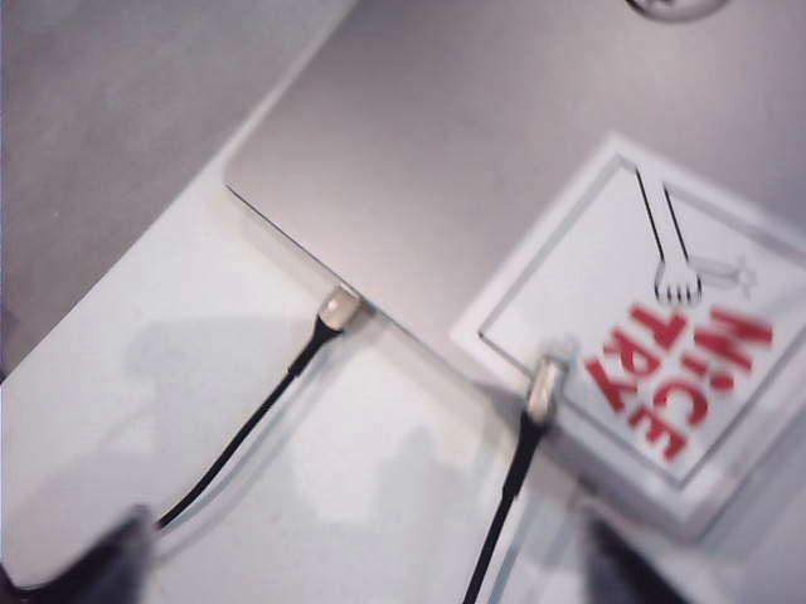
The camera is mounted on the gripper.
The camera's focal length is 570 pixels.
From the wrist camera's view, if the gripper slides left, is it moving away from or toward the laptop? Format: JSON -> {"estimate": "away from"}
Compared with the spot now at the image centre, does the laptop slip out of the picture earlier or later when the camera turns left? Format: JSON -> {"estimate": "earlier"}
